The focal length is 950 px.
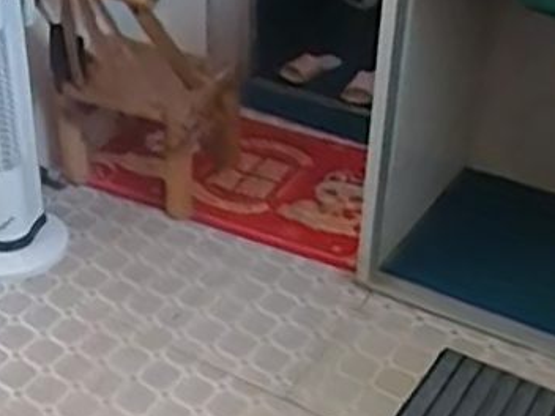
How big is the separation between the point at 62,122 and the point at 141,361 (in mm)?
589

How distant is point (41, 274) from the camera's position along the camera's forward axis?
1.910 m

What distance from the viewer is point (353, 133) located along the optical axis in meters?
2.321

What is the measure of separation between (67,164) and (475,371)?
1.004 meters

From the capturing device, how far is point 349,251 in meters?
2.017

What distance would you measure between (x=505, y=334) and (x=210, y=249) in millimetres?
633

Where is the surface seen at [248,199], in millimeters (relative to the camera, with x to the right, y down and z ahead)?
(-67, -19, 2149)

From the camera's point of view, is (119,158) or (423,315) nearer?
(423,315)

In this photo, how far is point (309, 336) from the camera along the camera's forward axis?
184.1 cm

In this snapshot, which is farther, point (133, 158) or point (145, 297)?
point (133, 158)

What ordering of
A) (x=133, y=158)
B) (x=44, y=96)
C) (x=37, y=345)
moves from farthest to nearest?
(x=133, y=158) > (x=44, y=96) > (x=37, y=345)

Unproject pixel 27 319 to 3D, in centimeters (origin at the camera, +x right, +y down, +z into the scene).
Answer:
(-48.7, 21.7, 181.2)

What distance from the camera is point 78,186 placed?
84.30 inches

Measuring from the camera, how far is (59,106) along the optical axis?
199.7 cm

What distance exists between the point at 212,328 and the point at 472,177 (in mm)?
775

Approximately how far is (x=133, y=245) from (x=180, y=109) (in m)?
0.309

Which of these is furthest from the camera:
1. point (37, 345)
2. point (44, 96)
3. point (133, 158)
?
point (133, 158)

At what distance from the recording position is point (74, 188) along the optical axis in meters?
2.137

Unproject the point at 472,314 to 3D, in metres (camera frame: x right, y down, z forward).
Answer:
(0.387, 0.213, 1.909)

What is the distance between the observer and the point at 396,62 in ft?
5.507

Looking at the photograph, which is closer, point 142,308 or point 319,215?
point 142,308

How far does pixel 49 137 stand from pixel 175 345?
1.858 feet

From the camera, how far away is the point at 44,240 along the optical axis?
198.3cm
